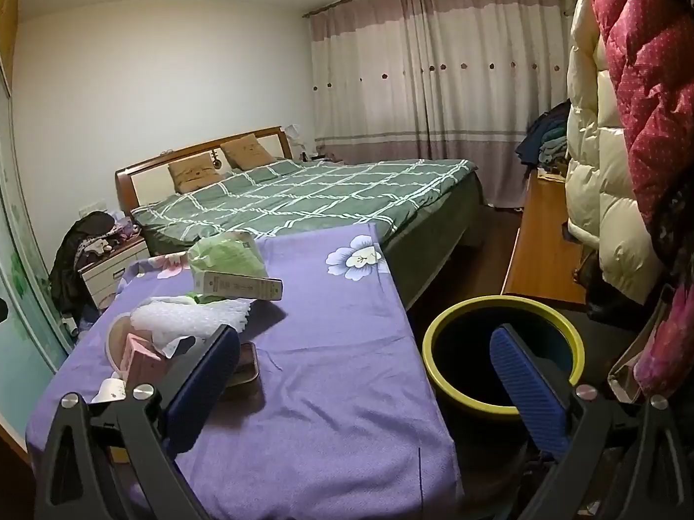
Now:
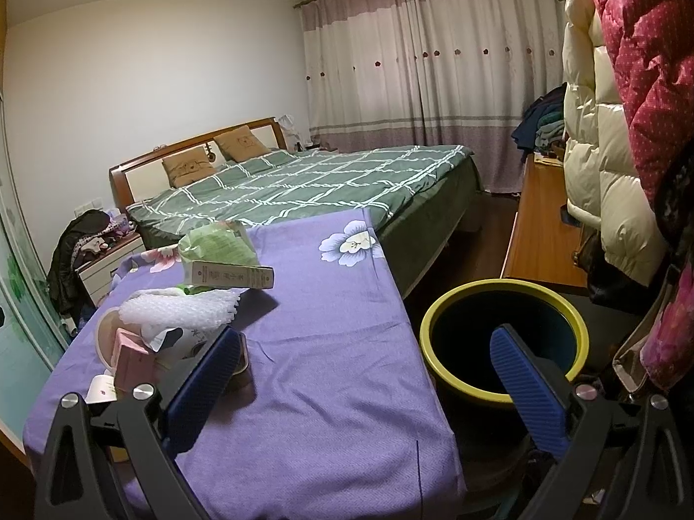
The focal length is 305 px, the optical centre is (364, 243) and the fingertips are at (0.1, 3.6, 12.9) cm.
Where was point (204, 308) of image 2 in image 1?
[217, 318]
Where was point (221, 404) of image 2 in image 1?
[230, 410]
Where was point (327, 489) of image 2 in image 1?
[333, 492]
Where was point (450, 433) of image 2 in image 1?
[450, 441]
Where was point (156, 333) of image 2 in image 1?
[169, 340]
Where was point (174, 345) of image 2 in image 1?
[187, 352]
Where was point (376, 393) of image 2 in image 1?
[381, 403]
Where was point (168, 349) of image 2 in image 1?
[180, 356]
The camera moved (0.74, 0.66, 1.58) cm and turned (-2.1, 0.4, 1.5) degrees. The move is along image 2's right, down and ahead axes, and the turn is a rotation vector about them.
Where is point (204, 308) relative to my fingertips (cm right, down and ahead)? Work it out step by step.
In image 1: (217, 318)
Lens distortion: too large to triangulate
Depth ≈ 28.8 cm
Right of the camera ≈ -17.0 cm
Down from the camera ≈ 7.0 cm
From the fingertips = (right, down, depth) − fingertips = (-17.0, 7.0, 28.8) − (0.1, 3.6, 12.9) = (-17.1, 3.4, 15.9) cm
Is that point where the fingertips would close? no
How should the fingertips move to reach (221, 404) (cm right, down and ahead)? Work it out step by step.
In image 1: (230, 410)
Lens distortion: too large to triangulate
Depth ≈ 25.3 cm
Right of the camera ≈ -14.6 cm
Down from the camera ≈ 16.4 cm
From the fingertips = (right, down, depth) − fingertips = (-14.6, 16.4, 25.3) − (0.1, 3.6, 12.9) = (-14.7, 12.8, 12.4) cm
Is that point where the fingertips would close? no
